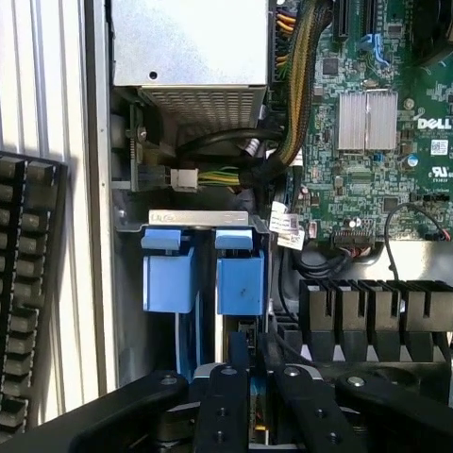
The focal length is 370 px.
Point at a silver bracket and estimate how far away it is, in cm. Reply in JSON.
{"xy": [196, 219], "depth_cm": 16.6}
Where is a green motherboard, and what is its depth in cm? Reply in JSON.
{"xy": [414, 123], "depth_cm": 29.0}
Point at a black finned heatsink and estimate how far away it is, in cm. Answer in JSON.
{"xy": [380, 311], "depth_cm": 23.2}
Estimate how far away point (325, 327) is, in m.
0.235
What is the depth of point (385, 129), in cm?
28.1
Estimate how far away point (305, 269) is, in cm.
29.5
